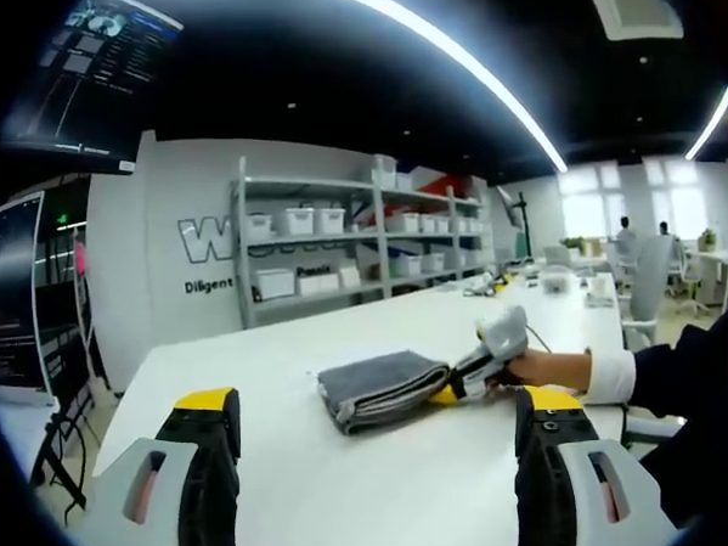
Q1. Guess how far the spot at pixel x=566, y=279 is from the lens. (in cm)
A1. 99cm.

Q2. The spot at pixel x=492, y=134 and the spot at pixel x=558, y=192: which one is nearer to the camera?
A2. The spot at pixel x=492, y=134.

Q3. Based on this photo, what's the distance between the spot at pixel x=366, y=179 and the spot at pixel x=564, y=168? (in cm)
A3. 432cm.

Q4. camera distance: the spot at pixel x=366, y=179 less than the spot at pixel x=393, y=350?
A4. No.

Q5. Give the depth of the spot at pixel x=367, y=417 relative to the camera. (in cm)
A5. 32cm.

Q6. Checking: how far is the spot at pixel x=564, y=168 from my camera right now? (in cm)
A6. 391cm.

